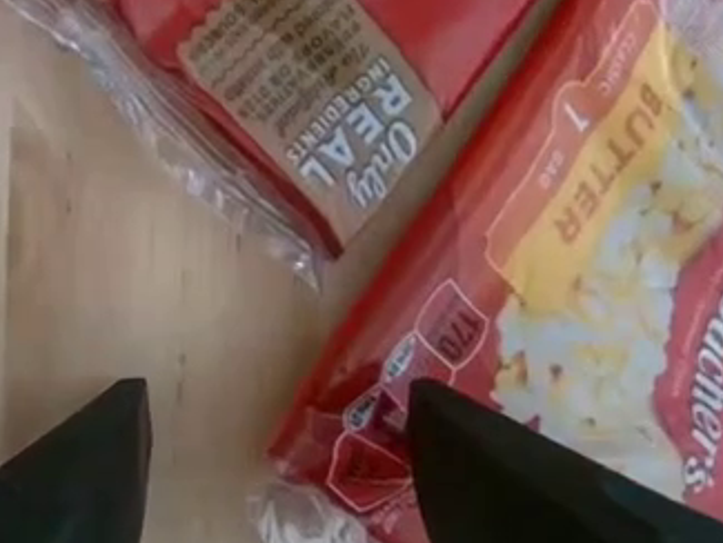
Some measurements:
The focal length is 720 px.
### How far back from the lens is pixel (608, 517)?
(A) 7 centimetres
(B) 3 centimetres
(A)

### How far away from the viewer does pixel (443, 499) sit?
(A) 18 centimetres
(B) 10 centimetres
(B)

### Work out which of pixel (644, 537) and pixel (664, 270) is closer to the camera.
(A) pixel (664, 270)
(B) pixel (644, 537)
(B)

